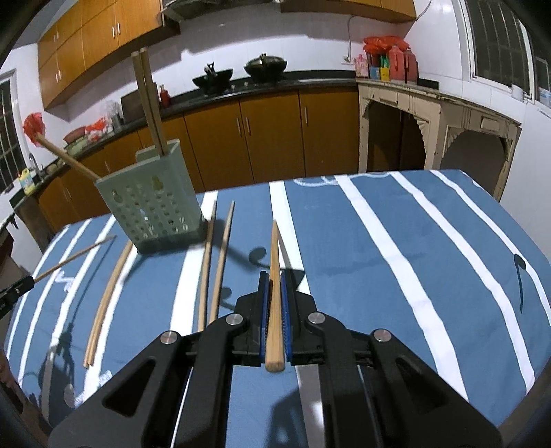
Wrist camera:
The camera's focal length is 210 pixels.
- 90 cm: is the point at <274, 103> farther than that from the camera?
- yep
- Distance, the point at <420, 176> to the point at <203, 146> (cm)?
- about 132.2 cm
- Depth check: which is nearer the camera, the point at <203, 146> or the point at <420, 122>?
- the point at <420, 122>
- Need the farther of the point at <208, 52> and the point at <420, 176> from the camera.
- the point at <208, 52>
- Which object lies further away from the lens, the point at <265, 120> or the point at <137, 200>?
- the point at <265, 120>
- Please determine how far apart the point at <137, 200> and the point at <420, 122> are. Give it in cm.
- about 93.5 cm
